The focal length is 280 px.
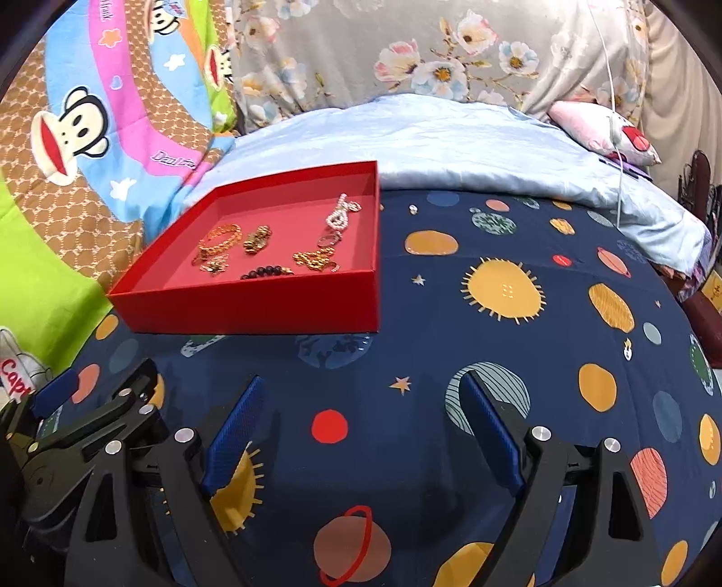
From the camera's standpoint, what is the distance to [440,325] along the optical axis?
7.03 inches

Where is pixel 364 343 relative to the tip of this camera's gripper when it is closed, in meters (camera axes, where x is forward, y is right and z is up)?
(0.044, 0.000, 0.012)

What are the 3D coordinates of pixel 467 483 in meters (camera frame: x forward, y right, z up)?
(0.106, 0.049, -0.085)

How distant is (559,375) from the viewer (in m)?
0.138

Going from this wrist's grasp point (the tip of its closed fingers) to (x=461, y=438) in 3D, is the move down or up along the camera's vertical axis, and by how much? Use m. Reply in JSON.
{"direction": "down", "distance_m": 0.031}

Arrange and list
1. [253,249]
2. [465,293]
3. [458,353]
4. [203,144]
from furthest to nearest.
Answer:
1. [203,144]
2. [253,249]
3. [465,293]
4. [458,353]

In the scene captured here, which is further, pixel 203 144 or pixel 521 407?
pixel 203 144

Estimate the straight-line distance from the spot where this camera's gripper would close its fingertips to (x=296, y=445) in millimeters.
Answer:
52

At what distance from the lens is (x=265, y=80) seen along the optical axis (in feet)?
2.588

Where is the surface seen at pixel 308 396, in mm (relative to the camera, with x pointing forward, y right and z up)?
(151, -31, -53)

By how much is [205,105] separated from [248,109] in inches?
15.75

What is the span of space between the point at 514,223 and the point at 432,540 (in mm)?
305

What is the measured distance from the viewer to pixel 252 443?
5.17 inches

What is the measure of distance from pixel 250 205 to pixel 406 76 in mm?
896

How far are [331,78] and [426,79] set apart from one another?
1.188 feet

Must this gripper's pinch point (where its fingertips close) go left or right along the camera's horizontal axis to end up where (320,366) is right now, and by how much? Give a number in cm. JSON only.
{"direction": "left", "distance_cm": 2.7}

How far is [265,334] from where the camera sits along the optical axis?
7.32 inches

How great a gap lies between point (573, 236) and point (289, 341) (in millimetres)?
320

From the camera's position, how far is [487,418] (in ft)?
0.264

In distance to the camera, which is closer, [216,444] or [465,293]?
[216,444]

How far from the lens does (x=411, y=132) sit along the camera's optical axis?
0.531 meters

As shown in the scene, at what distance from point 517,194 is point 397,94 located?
0.842 metres

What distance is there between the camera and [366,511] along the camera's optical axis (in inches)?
4.04

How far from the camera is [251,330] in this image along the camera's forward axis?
0.183 m

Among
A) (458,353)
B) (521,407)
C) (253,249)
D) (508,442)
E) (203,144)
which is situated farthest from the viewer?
(203,144)

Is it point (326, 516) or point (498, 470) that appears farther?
point (326, 516)

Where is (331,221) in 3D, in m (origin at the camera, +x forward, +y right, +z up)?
(0.287, -0.033, 0.087)
